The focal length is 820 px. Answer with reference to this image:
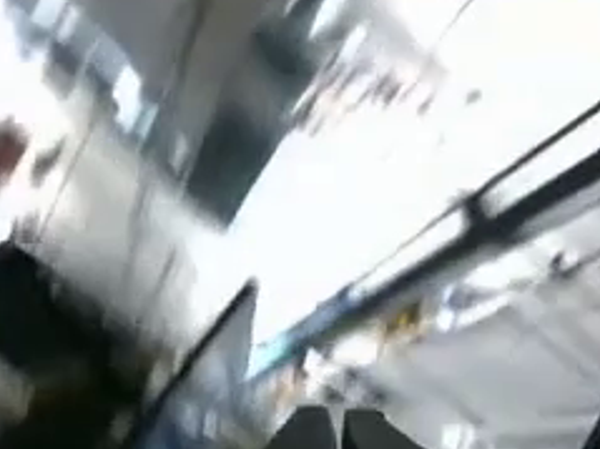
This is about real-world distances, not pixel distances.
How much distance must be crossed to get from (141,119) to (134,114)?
38 mm

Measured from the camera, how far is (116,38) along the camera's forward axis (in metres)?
3.15

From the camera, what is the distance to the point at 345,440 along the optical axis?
0.305 ft

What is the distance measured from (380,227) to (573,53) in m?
1.24

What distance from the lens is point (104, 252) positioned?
165.42 inches

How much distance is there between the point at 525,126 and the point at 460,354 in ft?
5.52

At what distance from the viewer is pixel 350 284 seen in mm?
3545

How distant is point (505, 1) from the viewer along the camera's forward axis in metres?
2.09

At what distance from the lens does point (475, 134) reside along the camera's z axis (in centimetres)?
251.7

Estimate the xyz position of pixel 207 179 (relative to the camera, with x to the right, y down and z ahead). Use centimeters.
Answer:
(-41.8, -19.4, 364.8)

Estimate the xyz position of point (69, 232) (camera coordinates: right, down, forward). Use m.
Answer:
(-1.199, 0.043, 4.176)

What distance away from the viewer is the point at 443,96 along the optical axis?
97.70 inches

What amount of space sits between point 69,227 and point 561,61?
2.78 meters

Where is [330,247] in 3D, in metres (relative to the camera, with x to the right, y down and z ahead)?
(0.125, 0.103, 3.515)

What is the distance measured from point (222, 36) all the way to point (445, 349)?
1.85m

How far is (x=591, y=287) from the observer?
9.274 ft

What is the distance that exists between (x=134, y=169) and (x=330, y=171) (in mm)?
1228

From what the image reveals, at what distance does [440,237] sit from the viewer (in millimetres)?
2802
